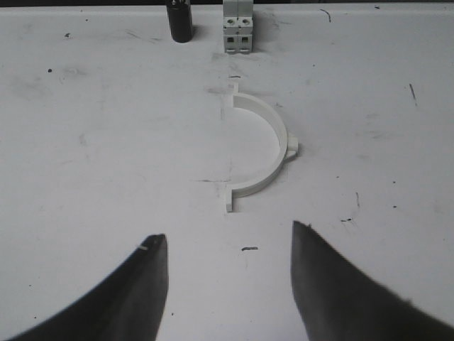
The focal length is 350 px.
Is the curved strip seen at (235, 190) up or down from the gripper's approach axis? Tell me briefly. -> Move down.
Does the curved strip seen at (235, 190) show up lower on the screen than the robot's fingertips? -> No.
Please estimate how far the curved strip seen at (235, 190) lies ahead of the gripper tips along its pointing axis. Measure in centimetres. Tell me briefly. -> About 21.8 centimetres along the axis.
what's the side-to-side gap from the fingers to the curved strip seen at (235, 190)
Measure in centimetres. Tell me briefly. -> Something like 0.6 centimetres right.
